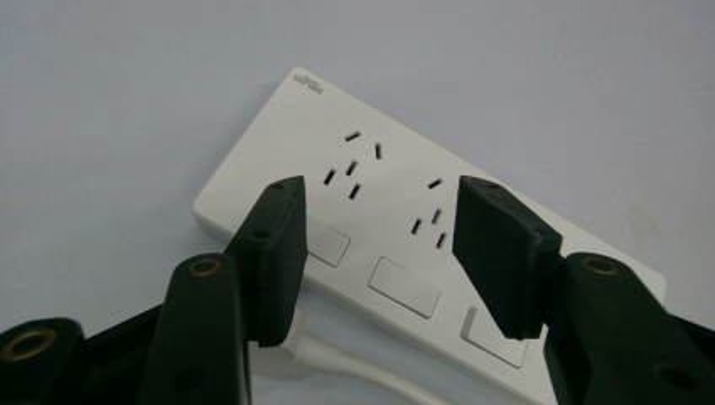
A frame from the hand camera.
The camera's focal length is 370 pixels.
[request] Is the strip at (x=397, y=220) less than 110 mm away from where the picture was taken?
[reply] no
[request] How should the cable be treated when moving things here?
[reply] Avoid pulling or sharply bending it
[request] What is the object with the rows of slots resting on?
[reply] A plain, pale surface
[request] What depth does the camera see the spot at pixel (x=564, y=178) at?
[reply] about 219 mm
[request] So how far is the strip at (x=397, y=220) from the spot at pixel (x=245, y=63)?
[reply] about 119 mm
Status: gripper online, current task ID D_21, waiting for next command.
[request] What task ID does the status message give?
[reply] D_21
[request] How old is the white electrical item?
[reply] The photo can't tell its age
